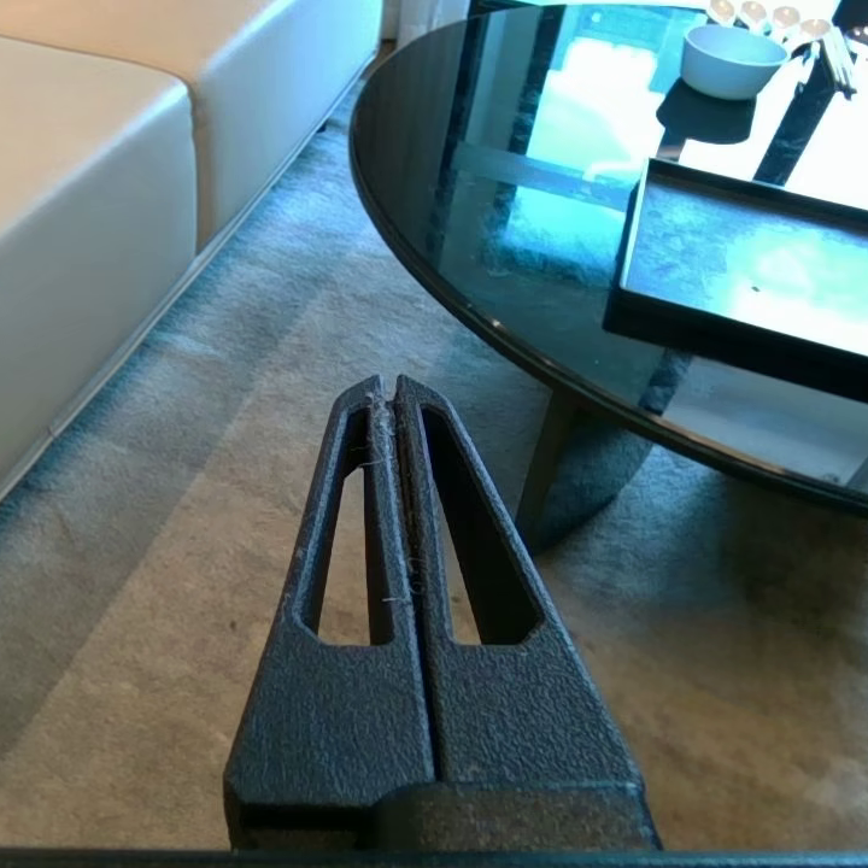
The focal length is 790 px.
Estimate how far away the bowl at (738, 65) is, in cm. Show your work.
Physical size ≈ 10.2 cm
Endpoints: (684, 52), (772, 74)
Size in the image = √((772 - 684)² + (74 - 52)²) = 91 px
Distance from the camera = focal length · physical size / size in the image = 790 · 10.2 / 91 = 88.5 cm
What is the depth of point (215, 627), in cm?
90.8
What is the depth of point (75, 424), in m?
1.119
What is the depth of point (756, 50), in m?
0.962
